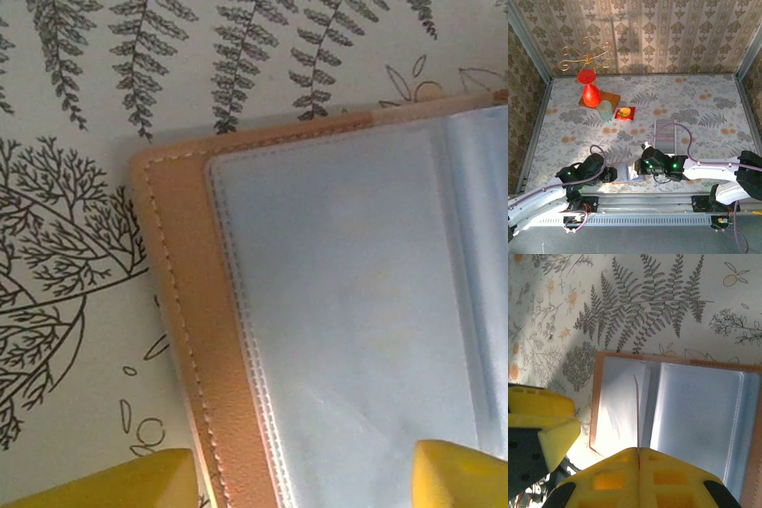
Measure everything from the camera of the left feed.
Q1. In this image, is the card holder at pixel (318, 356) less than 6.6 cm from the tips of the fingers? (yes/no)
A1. Yes

